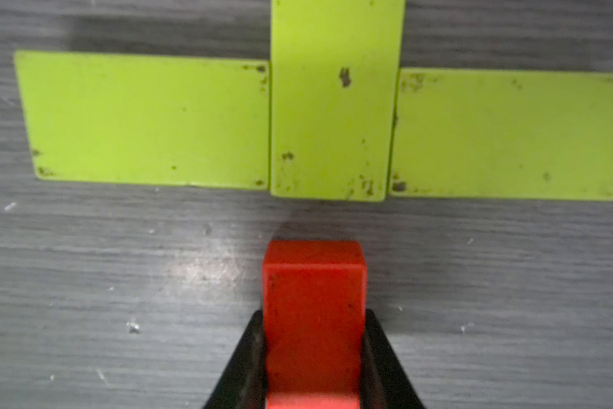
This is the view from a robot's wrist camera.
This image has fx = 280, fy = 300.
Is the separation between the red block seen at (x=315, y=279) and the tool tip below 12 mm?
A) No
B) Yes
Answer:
A)
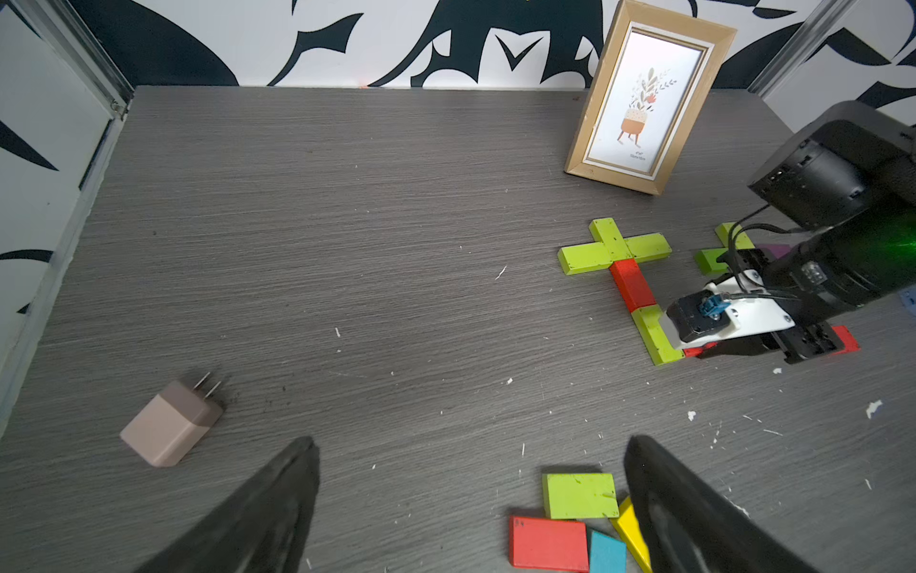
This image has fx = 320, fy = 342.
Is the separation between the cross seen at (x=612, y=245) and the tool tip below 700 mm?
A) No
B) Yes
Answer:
B)
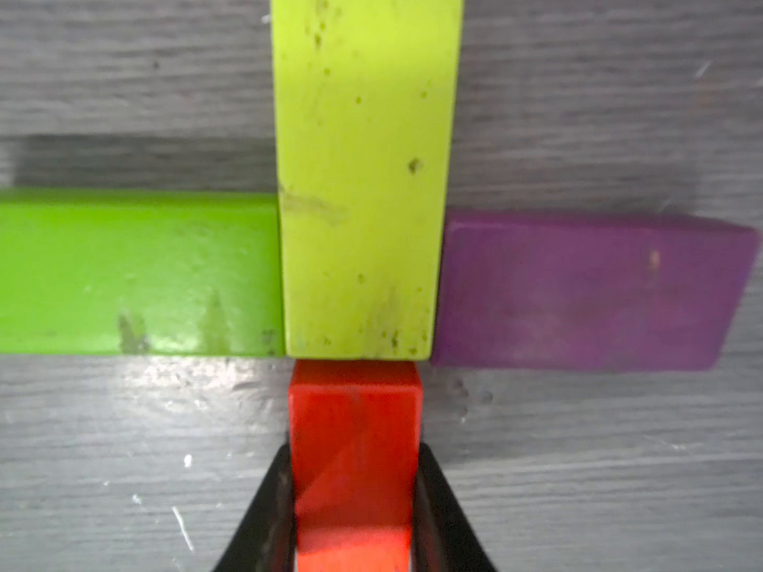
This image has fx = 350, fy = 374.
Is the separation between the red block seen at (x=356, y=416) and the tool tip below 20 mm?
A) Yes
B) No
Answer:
B)
